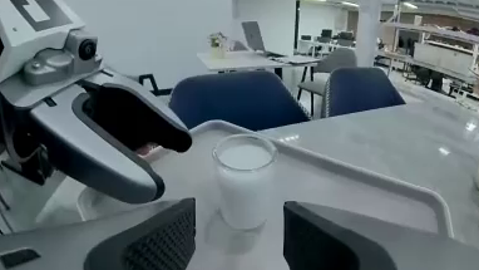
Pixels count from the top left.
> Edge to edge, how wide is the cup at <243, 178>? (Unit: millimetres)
49 millimetres
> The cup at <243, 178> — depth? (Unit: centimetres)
14.7 centimetres
